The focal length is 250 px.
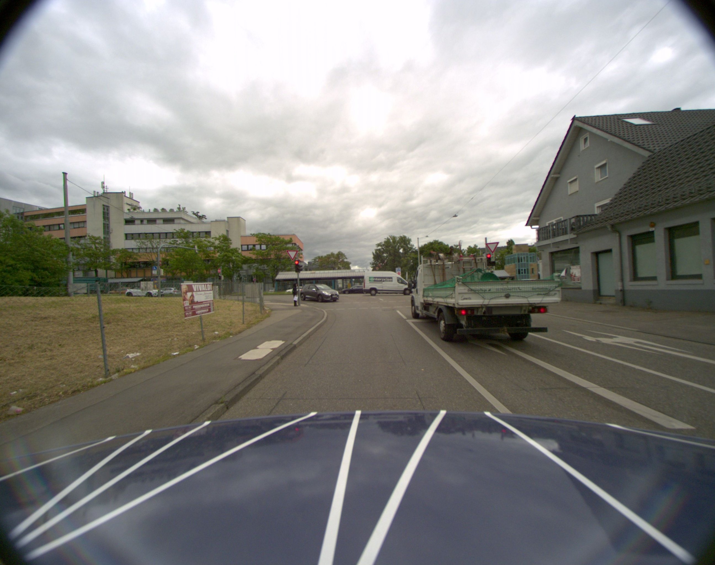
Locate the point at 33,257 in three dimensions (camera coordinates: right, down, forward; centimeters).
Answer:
(-2511, -211, 1937)

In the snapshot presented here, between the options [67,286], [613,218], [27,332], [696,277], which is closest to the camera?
[27,332]

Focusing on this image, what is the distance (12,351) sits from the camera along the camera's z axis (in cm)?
516

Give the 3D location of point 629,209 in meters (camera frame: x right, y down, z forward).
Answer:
(11.77, -3.29, 10.92)

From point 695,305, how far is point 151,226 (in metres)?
86.8

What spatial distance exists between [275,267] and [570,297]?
5481 centimetres

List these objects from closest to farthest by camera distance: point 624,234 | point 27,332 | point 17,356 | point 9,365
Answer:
point 9,365 < point 17,356 < point 27,332 < point 624,234

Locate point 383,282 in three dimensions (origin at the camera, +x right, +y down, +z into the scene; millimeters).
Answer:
(2732, -250, 27746)

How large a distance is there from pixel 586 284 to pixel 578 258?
160cm

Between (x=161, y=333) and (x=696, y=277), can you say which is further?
(x=696, y=277)

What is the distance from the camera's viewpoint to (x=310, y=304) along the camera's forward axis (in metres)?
19.6

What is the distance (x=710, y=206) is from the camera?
7532 mm

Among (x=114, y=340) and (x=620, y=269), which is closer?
(x=114, y=340)

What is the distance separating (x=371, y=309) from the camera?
1580cm

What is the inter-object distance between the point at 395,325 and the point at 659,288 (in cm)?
969

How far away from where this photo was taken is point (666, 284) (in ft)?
29.5

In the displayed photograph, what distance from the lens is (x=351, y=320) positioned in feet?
36.5

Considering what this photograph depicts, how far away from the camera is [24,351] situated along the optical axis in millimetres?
5214

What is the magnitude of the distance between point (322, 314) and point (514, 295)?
9528 mm

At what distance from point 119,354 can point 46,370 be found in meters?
1.09

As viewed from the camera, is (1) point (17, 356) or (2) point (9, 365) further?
(1) point (17, 356)

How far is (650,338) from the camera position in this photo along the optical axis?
6682 millimetres

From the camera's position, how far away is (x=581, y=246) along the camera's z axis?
12505 mm
